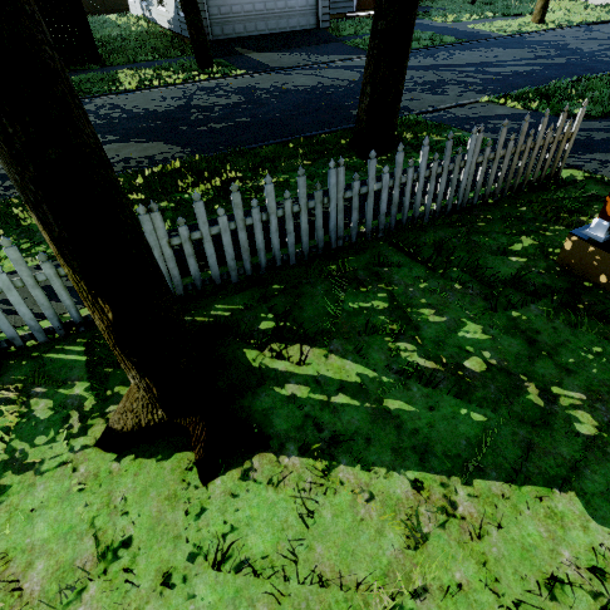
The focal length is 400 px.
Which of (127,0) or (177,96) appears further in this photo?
(127,0)

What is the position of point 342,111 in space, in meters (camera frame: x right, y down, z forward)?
(0.94, -4.82, 10.33)

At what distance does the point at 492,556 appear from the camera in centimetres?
223

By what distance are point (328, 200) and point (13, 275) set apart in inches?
156

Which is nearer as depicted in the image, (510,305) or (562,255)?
(510,305)

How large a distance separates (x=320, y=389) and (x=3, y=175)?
325 inches

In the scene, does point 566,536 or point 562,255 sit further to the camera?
point 562,255

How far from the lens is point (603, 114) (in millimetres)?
8600

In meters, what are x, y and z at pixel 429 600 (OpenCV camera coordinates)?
(0.68, 1.61, 2.09)

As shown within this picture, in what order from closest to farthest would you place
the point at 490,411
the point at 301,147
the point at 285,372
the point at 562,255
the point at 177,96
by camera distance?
the point at 490,411, the point at 285,372, the point at 562,255, the point at 301,147, the point at 177,96

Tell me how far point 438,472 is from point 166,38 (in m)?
22.6

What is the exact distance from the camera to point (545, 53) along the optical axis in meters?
14.7

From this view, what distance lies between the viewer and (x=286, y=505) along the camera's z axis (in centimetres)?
255

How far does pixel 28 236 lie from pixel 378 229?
4.94 metres

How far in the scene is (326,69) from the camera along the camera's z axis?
14306mm

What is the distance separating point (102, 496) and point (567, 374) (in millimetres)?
3658

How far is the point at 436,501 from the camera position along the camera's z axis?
250 cm

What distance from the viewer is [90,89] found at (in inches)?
526

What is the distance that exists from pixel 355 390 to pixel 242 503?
122 cm

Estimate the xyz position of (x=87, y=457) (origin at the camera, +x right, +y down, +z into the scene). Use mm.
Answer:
(-1594, 1127, 2916)

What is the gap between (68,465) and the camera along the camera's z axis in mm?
2873

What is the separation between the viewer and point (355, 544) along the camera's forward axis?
2336 mm

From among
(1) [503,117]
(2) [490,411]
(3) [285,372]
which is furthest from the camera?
(1) [503,117]
